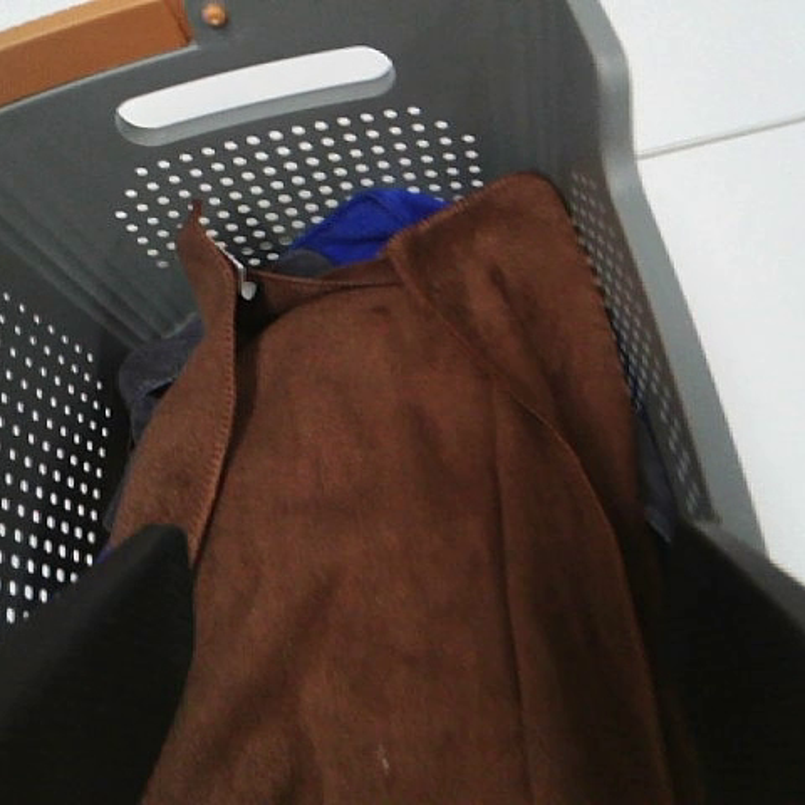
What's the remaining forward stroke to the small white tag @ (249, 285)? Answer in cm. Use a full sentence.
Only counting the approach direction, the small white tag @ (249, 285) is forward of the fingertip plane by 25.2 cm.

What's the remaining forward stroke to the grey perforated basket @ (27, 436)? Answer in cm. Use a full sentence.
Only counting the approach direction, the grey perforated basket @ (27, 436) is forward of the fingertip plane by 21.8 cm.

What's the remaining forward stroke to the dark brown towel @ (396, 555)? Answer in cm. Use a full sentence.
Only counting the approach direction, the dark brown towel @ (396, 555) is forward of the fingertip plane by 13.3 cm.

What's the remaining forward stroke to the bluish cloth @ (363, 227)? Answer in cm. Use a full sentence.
Only counting the approach direction, the bluish cloth @ (363, 227) is forward of the fingertip plane by 30.7 cm.

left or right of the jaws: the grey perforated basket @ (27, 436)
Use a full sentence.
With the gripper as reference, the grey perforated basket @ (27, 436) sits to the left.

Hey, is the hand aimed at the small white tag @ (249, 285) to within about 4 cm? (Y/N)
N.

